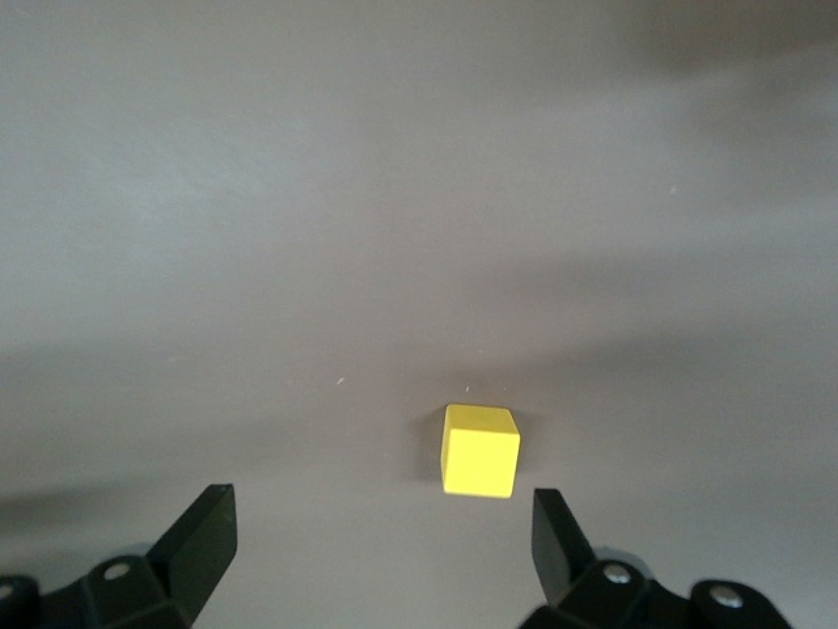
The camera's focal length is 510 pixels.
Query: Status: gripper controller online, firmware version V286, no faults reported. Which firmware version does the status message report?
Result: V286
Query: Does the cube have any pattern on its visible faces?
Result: No, its visible faces look plain, with no pattern.
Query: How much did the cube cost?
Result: The photo doesn't show what the cube cost, so I can't tell.
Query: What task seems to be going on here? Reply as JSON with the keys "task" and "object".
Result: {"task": "gripper approaching an object, probably to pick it up", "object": "yellow cube"}
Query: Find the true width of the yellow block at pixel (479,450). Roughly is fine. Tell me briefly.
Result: The width across the yellow block at pixel (479,450) works out to 55 millimeters.
